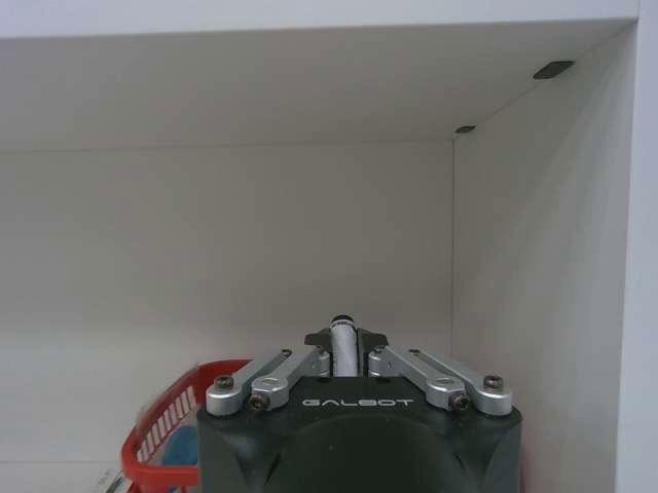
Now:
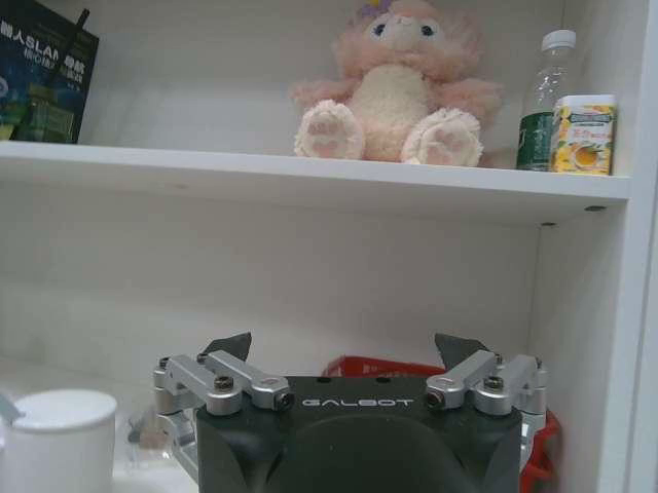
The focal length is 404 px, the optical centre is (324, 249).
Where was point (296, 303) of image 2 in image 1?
[120, 298]
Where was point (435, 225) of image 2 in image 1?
[308, 153]
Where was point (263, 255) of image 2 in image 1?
[56, 232]
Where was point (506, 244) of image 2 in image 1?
[410, 170]
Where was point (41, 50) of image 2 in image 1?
out of view
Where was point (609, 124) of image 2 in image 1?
out of view
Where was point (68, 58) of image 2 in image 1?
out of view
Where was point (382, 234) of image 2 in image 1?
[233, 177]
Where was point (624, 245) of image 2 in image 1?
[633, 122]
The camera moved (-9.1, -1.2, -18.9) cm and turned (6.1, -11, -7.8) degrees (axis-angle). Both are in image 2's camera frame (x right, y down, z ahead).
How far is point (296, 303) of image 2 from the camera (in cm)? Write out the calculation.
Match in image 1: (120, 298)
Lens distortion: small
With the camera's turn undone = (120, 298) rotated by (-6.1, 11, 7.8) degrees = (200, 315)
Parallax in x = 200 - 296 = -96 px
Pixels from centre = 200 - 324 = -124 px
Depth = (focal length * move right - pixels from centre * move ahead) / parallax = (404 * (-9.1) - (-124) * (-18.9)) / (-96) = (-3676.4 - 2343.6) / (-96) = -6020 / (-96) = 62.7 cm
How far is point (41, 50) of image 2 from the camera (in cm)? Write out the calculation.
Match in image 1: out of view, so can't triangulate
Depth by eye ≈ 64.7 cm
